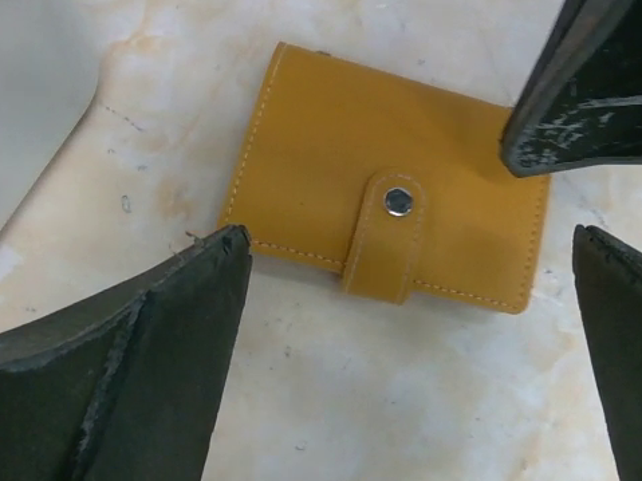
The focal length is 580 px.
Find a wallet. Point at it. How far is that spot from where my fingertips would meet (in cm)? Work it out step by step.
Where the fingertips would meet: at (408, 241), depth ~ 14.9 cm
Wallet: at (377, 196), depth ~ 18.5 cm
Forward = object depth - fingertip depth = 18.5 - 14.9 = 3.6 cm
Right of the fingertips ~ -1.0 cm
Down from the fingertips ~ -1.0 cm
Distance = sqrt(forward**2 + right**2 + down**2) = sqrt(3.6**2 + (-1.0)**2 + (-1.0)**2) = 3.9 cm
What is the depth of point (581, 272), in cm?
14.2
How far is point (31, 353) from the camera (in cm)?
7.1
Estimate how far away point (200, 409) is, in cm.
11.5
